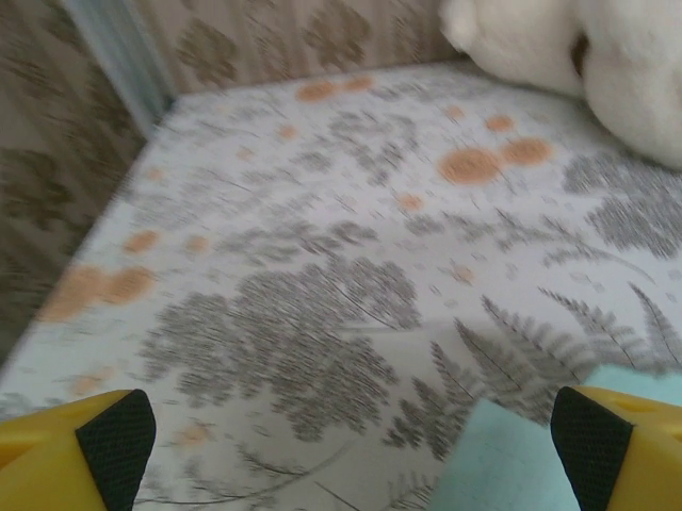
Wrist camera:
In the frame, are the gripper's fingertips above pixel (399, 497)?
yes
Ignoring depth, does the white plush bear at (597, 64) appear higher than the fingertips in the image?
yes
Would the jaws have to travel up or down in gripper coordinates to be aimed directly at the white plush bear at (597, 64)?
up
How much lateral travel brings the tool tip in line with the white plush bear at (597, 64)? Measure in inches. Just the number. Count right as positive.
5.6
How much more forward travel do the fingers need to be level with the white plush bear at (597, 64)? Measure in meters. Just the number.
0.189
